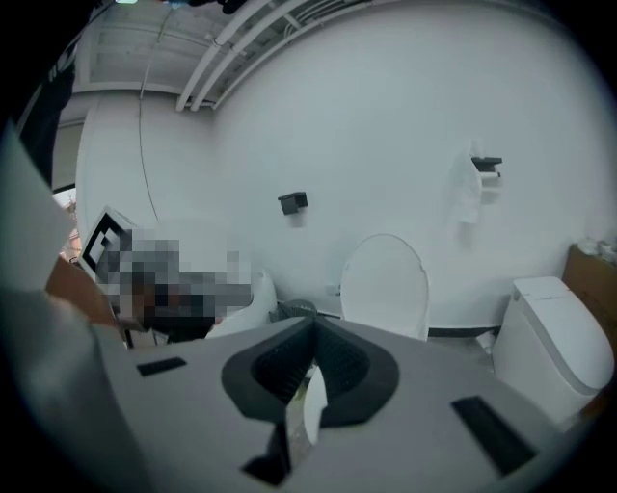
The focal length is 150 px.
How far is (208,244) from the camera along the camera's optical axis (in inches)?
55.70

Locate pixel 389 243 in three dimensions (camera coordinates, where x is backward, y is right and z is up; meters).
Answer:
(-0.518, 0.293, 0.009)

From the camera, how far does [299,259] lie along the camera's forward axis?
1193 millimetres

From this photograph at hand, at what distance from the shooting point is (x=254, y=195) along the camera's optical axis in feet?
4.127

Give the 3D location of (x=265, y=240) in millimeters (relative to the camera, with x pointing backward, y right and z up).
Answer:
(-1342, -451, 50)

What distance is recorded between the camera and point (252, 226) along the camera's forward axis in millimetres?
1399

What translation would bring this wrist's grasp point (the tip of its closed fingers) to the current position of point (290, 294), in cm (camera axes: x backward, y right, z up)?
(-127.7, -21.4, -42.8)

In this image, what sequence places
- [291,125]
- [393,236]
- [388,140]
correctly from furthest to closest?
1. [291,125]
2. [388,140]
3. [393,236]

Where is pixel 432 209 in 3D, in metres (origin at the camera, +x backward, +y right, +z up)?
(-0.630, 0.629, 0.191)

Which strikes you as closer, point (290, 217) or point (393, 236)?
point (393, 236)

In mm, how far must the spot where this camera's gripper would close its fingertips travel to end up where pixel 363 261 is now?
519

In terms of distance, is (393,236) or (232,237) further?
(232,237)

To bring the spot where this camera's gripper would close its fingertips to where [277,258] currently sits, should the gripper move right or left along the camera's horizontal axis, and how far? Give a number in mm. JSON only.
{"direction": "left", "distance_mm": 329}

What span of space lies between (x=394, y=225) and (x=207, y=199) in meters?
1.827

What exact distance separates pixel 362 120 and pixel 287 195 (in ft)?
2.160

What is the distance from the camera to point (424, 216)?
66.1 centimetres

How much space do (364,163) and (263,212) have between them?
0.918 m

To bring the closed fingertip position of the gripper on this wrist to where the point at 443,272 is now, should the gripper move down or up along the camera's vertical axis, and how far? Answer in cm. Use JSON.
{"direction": "down", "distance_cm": 10.1}

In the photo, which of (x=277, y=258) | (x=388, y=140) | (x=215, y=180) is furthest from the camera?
(x=215, y=180)

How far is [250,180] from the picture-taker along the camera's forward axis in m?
1.241

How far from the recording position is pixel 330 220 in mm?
956

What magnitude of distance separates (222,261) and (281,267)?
2.571 ft

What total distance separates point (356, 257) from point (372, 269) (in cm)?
8.2

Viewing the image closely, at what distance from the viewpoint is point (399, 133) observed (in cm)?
59.5

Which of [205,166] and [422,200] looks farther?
[205,166]

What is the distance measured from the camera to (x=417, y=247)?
72.1 centimetres

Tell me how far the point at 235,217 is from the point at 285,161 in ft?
2.957
